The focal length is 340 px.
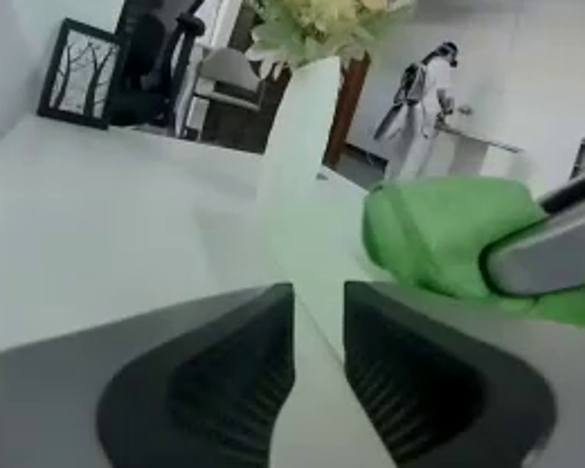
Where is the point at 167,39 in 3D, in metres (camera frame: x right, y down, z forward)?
(-0.515, -0.735, 1.148)

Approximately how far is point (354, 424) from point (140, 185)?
1.028 ft

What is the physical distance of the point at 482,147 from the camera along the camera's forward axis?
3028mm

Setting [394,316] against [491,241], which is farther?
[491,241]

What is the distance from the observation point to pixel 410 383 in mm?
78

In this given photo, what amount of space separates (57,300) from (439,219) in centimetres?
21.0

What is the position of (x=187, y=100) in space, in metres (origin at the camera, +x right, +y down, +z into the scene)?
(-0.748, -0.896, 2.189)

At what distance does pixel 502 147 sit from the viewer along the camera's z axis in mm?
2695

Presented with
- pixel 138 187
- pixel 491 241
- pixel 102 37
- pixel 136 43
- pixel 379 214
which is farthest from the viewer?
pixel 136 43

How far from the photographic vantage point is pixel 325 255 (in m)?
0.345

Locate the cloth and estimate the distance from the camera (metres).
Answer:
[442, 237], 0.146 metres

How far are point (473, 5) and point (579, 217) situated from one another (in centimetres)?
404.6

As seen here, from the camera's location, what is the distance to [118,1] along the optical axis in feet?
1.399

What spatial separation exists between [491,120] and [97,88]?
3.483 meters

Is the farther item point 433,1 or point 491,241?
point 433,1

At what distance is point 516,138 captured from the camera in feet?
9.137

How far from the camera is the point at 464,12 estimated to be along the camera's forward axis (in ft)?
9.479

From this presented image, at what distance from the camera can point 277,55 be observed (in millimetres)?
353
